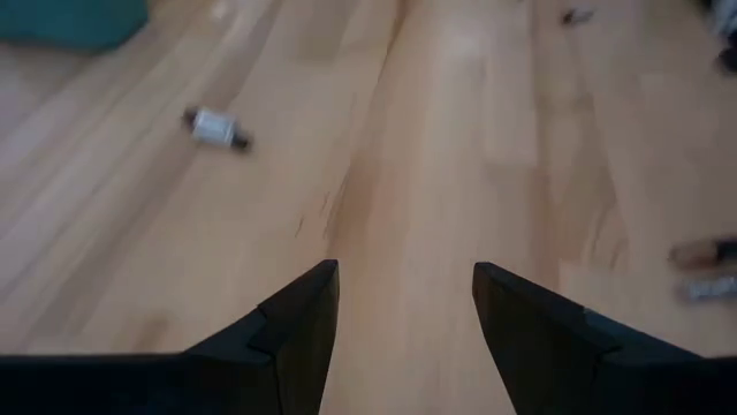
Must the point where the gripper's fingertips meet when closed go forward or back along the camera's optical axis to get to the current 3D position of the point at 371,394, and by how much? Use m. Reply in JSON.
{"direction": "forward", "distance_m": 0.073}

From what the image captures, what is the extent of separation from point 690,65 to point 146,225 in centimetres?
49.2

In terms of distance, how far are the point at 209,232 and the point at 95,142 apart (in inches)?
5.07

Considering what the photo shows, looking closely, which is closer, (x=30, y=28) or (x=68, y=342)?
(x=68, y=342)

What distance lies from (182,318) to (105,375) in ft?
0.62

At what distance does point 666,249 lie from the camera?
23.6 centimetres

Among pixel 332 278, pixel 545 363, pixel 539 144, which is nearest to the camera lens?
pixel 545 363

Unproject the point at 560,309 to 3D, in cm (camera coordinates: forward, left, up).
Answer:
(7.3, -3.7, -1.9)

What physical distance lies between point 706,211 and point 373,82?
0.27 meters

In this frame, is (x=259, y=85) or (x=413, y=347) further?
(x=259, y=85)

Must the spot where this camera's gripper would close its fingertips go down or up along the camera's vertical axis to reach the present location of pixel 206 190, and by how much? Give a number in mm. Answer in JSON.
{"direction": "up", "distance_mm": 33}

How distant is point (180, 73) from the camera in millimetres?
326

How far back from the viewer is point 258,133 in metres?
0.28

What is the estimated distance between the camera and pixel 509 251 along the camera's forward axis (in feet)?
0.76

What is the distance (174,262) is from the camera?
22.0cm

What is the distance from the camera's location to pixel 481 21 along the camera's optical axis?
39.2cm

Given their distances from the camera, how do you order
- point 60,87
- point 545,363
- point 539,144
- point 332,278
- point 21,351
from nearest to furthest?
1. point 545,363
2. point 332,278
3. point 21,351
4. point 539,144
5. point 60,87

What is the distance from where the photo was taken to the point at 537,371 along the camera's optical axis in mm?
73

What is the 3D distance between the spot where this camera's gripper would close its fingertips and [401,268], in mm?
114

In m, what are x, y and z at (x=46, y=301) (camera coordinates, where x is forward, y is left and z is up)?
(0.204, 0.179, -0.050)

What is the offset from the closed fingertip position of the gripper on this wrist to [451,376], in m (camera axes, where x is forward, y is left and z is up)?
(0.079, -0.031, -0.065)

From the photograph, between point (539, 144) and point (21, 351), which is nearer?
point (21, 351)

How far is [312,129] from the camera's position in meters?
0.29

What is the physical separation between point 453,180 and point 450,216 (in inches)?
1.23

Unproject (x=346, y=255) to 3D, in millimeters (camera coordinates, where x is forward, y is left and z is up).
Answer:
(227, 15, -26)

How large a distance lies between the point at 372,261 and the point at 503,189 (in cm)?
10.8

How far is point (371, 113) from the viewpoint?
0.30 m
